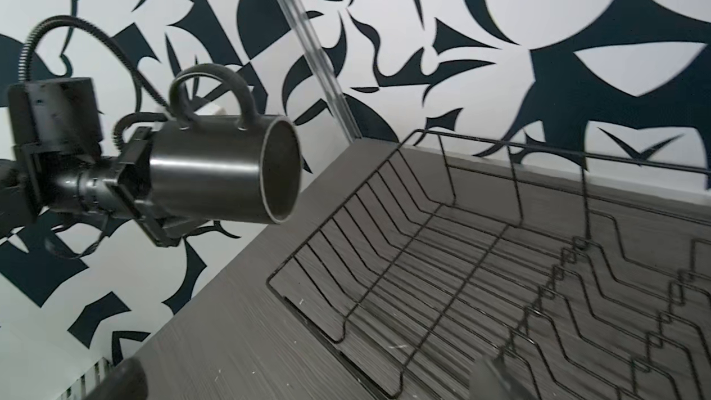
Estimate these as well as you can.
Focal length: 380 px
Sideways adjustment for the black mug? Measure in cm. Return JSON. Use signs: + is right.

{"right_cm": -6.8}

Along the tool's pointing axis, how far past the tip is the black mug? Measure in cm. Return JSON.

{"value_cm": 18.2}

